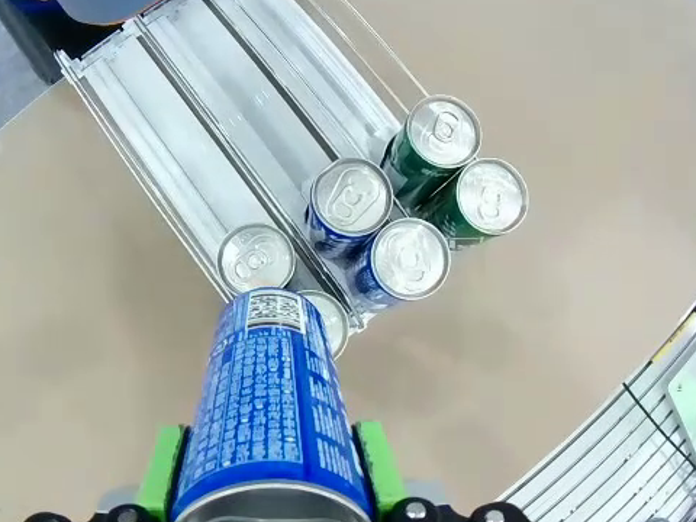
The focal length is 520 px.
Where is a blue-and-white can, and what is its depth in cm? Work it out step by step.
Location: (350, 195)
Opposite edges: (316, 178), (373, 234)
Span in the image = √((373 - 316)² + (234 - 178)²) = 80 px
Actual span ≈ 5.1 cm
Depth = focal length · actual span / span in the image = 520 · 5.1 / 80 = 33.1 cm
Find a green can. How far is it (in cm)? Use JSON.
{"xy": [437, 141], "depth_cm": 32.5}
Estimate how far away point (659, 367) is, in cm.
57.9
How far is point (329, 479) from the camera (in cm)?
10.5
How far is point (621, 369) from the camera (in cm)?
44.9
